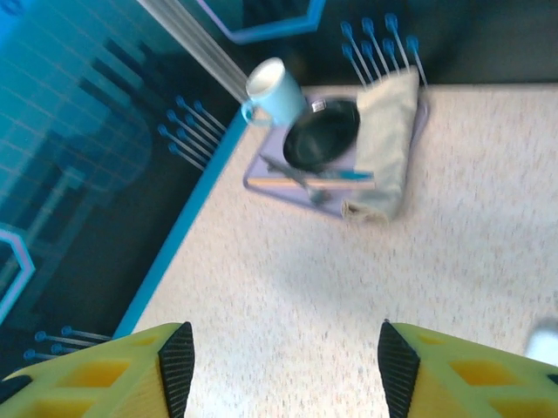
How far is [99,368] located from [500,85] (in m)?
0.562

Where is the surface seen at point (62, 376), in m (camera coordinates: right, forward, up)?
(-0.041, 0.063, -0.031)

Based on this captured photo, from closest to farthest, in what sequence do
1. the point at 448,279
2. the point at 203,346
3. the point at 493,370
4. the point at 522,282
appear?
the point at 493,370 < the point at 522,282 < the point at 448,279 < the point at 203,346

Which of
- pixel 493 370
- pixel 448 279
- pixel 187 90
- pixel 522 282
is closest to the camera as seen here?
pixel 493 370

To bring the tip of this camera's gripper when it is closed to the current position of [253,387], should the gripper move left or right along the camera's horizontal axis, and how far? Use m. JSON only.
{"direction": "left", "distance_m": 0.040}

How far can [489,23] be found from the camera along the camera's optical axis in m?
0.397

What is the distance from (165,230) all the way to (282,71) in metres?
0.432

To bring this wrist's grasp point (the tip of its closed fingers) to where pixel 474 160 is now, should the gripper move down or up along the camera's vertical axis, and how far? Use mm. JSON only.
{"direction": "up", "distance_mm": 102}

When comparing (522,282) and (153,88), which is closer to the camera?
(522,282)

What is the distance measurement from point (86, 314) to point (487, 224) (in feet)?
2.401

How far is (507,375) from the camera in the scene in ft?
0.206

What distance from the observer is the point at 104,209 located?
67.2 centimetres

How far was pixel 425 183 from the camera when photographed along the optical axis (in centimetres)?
46.8

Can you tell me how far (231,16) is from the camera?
614 mm

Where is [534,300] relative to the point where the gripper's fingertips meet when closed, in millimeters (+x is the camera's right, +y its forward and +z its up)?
(257, 250, -55)

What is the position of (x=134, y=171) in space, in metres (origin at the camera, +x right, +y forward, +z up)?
(-0.299, 0.698, 0.083)

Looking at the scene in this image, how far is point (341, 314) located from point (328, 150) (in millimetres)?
269

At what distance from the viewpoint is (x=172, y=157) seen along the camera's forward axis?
2.453ft

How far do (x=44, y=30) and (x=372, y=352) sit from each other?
0.691 metres

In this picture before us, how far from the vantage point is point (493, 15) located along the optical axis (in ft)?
1.271

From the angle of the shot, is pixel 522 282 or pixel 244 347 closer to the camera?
pixel 522 282

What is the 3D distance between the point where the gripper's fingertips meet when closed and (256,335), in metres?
0.451

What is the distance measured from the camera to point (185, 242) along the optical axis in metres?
0.719

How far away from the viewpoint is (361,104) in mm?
565

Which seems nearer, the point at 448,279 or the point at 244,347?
the point at 448,279

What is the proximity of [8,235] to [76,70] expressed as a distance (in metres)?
0.307

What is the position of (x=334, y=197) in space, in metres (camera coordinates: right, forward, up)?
(0.085, 0.536, 0.024)
